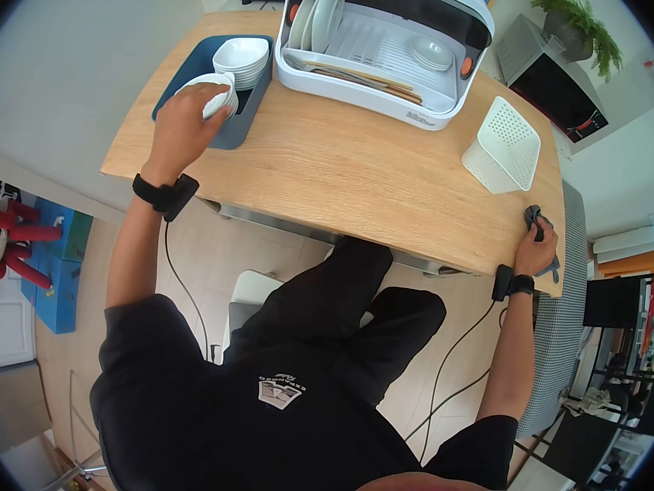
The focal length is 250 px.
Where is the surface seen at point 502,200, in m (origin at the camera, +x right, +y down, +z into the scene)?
(0.396, -0.101, 0.461)

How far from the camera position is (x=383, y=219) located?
41.9cm

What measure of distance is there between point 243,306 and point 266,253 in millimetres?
479

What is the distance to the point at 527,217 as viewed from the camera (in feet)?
1.430

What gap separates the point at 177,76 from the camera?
320 mm

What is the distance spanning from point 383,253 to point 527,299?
1.544 ft

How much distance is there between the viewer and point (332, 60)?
1.266 feet

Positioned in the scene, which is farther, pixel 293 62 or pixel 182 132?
pixel 293 62

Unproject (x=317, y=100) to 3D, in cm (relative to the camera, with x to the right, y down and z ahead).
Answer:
(-1.8, -29.6, 45.2)

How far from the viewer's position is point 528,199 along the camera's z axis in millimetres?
476

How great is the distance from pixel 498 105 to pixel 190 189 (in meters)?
0.640

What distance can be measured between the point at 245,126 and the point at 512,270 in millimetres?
577

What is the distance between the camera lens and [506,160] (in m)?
0.445

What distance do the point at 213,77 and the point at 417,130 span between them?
41.1 cm

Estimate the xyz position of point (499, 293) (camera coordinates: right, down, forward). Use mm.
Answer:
(338, 92, 402)

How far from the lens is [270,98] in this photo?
446 millimetres

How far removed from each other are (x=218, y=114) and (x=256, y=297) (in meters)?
0.501

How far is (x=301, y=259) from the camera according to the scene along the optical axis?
46.67 inches

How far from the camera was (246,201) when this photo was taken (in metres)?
0.404
